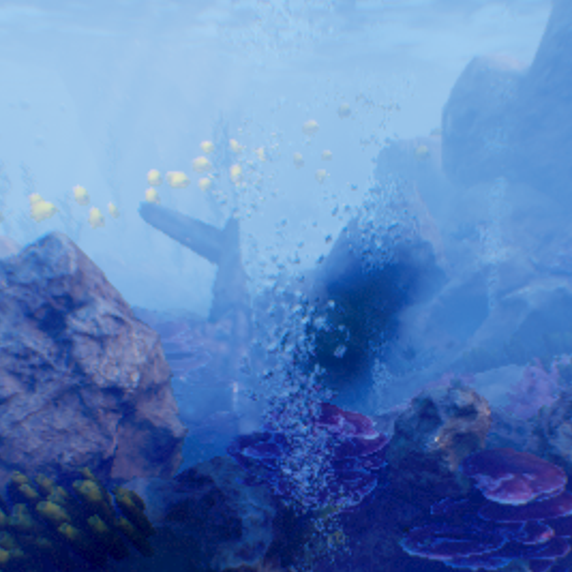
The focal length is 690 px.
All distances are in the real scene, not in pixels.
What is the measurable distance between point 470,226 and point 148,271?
1911 centimetres

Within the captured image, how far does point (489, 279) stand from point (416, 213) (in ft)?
9.16

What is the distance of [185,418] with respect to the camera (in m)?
14.3

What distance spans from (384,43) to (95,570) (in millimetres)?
47008

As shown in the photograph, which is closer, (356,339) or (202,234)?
(356,339)

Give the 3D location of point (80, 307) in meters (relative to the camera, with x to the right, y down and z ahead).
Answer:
(-1.96, 0.28, 7.12)

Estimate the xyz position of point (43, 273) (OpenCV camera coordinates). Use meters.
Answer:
(-2.29, -0.04, 7.18)

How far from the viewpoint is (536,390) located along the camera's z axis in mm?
11605

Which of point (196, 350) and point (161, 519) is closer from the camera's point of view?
point (161, 519)

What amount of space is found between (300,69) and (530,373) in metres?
52.0

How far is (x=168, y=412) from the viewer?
311 inches

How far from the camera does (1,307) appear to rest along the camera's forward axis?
22.9ft

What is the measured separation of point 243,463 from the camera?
6.08 m

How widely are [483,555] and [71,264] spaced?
4843 millimetres

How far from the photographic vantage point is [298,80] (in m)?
68.9

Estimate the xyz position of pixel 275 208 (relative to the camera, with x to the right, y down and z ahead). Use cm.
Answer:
(-46, -497, 5154)

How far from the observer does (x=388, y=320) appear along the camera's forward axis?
703 inches

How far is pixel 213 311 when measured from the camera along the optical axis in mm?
17823

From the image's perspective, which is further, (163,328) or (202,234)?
(202,234)

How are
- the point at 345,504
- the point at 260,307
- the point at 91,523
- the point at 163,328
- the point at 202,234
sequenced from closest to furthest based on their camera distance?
1. the point at 91,523
2. the point at 345,504
3. the point at 163,328
4. the point at 260,307
5. the point at 202,234

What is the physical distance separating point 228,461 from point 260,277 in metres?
34.3

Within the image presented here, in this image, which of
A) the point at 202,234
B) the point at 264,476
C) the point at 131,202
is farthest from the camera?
the point at 131,202

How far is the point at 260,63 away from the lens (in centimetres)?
5797
